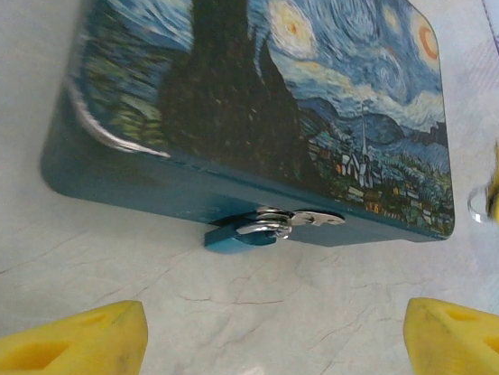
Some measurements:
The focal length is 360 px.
Q1. the padlock at (245, 232) less than 100 millimetres from the end effector fingertips
Answer in JSON.
A1. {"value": true}

